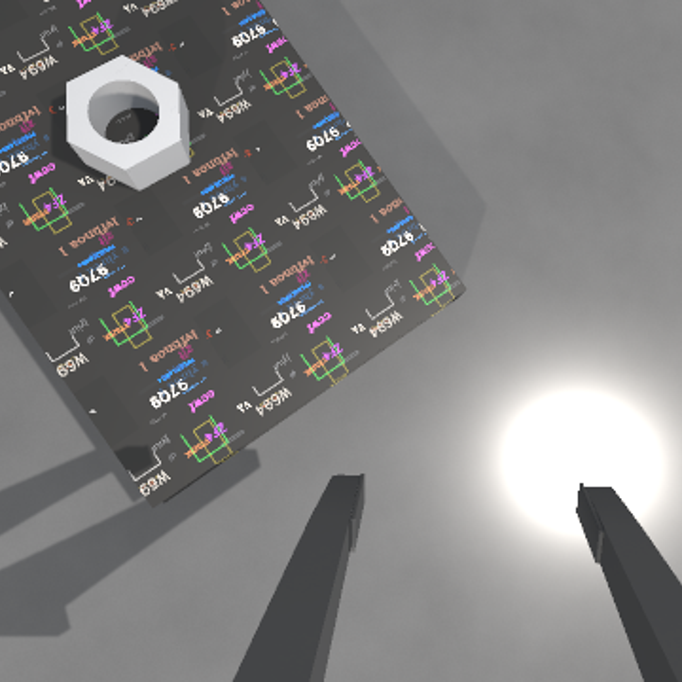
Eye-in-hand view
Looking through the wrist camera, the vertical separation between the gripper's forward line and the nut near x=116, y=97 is 8.7 centimetres up.
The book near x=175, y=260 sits 16.9 centimetres from the gripper's fingertips.
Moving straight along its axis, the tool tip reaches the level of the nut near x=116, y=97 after 13.9 centimetres.
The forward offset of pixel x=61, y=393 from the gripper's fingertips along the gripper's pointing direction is 11.6 centimetres.
